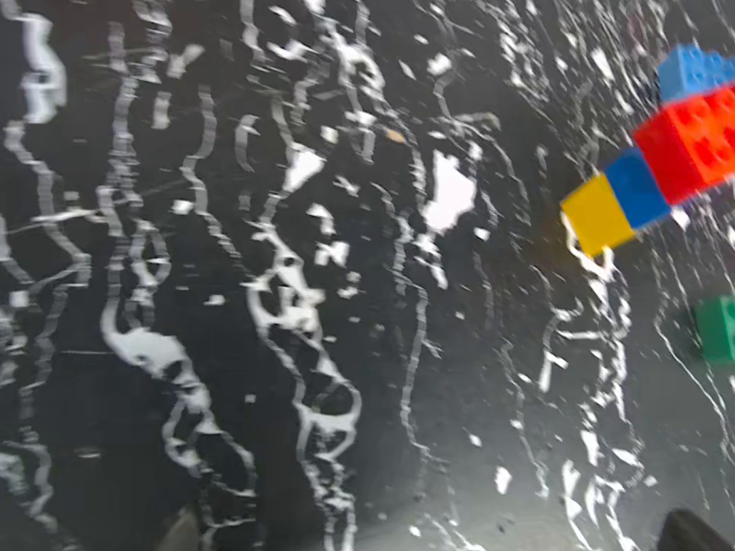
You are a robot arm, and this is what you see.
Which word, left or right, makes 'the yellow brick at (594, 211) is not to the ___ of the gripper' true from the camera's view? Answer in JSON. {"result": "left"}
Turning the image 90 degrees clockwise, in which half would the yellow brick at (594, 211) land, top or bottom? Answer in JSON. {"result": "bottom"}
